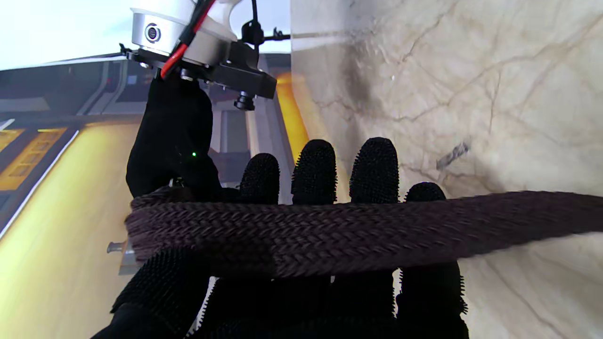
Who is nearer to the camera, the spot at (x=411, y=56) or the spot at (x=493, y=41)?
The spot at (x=493, y=41)

If I drew a straight line from the spot at (x=122, y=45) to the spot at (x=411, y=56), how long would it be? A rough figure will do.
About 1.10 metres

distance the spot at (x=515, y=174) and the spot at (x=41, y=32)
A rough figure will do.
About 1.33 metres

how far is the spot at (x=493, y=41) from the spot at (x=23, y=59) in real life
A rough figure will do.
About 1.37 metres

What's the depth to the spot at (x=41, y=32)? A rough figure will do.
About 0.87 metres

